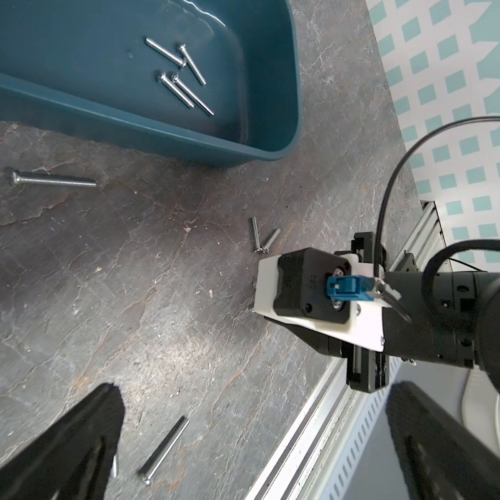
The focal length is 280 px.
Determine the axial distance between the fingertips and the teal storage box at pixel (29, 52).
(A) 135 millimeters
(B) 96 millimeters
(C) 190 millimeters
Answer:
(A) 135 millimeters
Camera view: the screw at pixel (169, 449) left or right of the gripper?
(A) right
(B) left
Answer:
(B) left
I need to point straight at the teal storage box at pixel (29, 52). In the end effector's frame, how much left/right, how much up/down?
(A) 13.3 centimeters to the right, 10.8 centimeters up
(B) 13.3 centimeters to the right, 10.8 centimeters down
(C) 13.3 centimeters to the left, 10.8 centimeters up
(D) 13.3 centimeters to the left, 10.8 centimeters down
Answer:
(C) 13.3 centimeters to the left, 10.8 centimeters up
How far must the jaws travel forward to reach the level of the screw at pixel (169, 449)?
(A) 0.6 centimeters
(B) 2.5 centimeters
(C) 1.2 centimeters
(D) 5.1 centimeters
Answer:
(D) 5.1 centimeters
